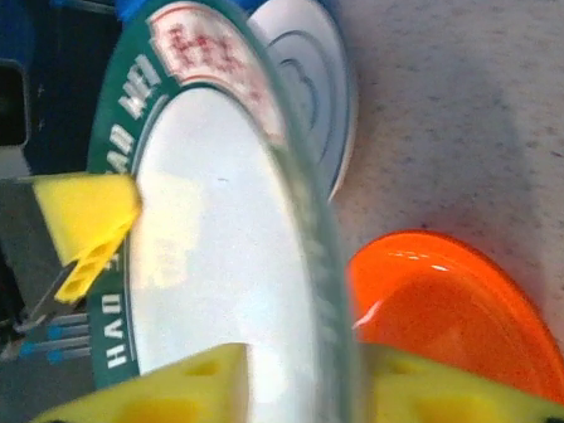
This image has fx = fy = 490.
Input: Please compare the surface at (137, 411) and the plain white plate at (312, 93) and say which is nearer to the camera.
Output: surface at (137, 411)
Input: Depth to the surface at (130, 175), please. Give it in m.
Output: 0.196
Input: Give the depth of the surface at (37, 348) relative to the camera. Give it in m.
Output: 0.755
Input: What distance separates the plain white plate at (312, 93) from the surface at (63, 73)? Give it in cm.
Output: 54.9
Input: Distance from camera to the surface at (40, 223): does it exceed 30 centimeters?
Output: no
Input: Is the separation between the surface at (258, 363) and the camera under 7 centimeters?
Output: no
